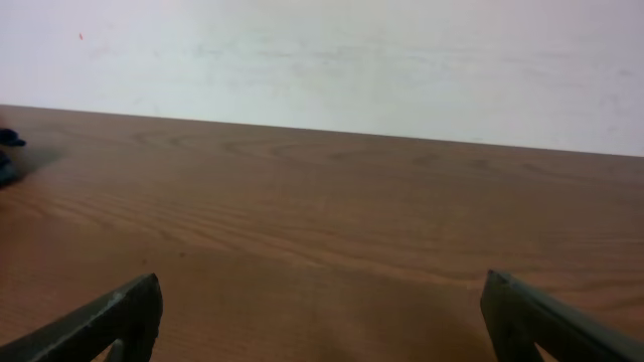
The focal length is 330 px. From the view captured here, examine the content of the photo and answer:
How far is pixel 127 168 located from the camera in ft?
1.70

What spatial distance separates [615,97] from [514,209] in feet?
0.90

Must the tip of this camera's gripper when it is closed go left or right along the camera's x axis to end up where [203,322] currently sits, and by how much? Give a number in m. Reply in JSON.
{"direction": "left", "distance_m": 0.098}

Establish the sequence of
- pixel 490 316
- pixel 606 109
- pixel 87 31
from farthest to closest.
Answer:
pixel 87 31, pixel 606 109, pixel 490 316

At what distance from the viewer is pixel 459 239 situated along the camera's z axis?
0.36 m

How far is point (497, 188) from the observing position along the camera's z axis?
1.477 feet

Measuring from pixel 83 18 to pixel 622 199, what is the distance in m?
0.97

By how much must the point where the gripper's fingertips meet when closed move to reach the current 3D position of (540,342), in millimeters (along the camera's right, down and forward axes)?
(49, 1, -23)

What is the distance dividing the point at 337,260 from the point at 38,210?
0.40 m

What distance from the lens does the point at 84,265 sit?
0.34 meters

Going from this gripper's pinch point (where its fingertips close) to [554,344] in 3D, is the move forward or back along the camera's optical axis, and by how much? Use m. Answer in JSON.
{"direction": "back", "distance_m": 0.027}

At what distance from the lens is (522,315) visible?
0.08 meters

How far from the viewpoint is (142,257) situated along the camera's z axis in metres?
0.34

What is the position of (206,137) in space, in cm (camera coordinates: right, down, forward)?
(-21.3, -8.1, 62.1)

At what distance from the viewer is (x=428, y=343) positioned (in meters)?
0.26

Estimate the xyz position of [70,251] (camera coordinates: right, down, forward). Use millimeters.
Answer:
(-271, 79, 354)

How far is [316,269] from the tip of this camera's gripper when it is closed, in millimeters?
238

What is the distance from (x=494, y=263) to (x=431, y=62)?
0.34 meters

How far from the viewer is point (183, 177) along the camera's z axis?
0.49 m

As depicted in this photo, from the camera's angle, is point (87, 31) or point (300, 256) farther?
point (87, 31)

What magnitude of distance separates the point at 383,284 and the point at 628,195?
0.38 metres

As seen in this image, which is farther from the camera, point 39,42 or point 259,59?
point 39,42

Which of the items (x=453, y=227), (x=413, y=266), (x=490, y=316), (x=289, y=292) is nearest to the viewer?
(x=490, y=316)

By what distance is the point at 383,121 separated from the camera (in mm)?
599

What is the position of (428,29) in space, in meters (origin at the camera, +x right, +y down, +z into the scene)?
(0.171, -0.236, 0.510)

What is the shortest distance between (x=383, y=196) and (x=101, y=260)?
33.7 cm
